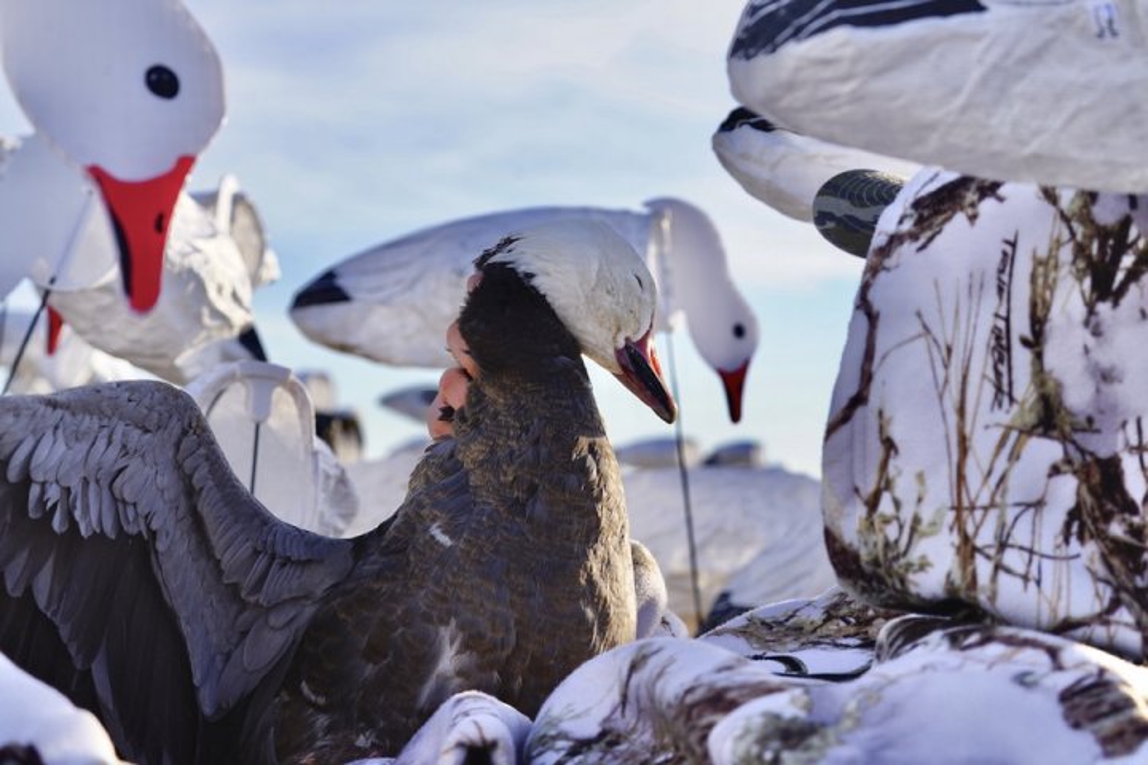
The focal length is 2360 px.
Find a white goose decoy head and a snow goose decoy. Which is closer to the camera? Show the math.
White goose decoy head: at (705, 294), depth ≈ 326.8 cm
Snow goose decoy: at (437, 273), depth ≈ 292.9 cm
Depths: 292.9 < 326.8
Answer: snow goose decoy
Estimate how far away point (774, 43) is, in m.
1.366
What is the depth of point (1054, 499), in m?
1.404
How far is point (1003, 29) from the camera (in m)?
1.352
